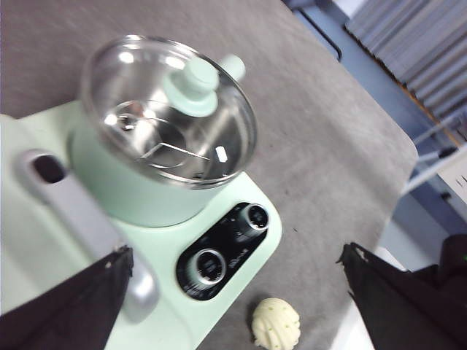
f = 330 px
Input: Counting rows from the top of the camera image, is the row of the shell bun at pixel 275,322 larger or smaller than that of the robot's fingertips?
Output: Larger.
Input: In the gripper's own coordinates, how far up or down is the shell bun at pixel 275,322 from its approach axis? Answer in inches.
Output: Down 7.9 in.
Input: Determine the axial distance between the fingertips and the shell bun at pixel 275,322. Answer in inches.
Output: 6.8 in.
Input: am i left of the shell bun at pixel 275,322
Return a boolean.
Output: true
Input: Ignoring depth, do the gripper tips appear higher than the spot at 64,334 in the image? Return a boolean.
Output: True.
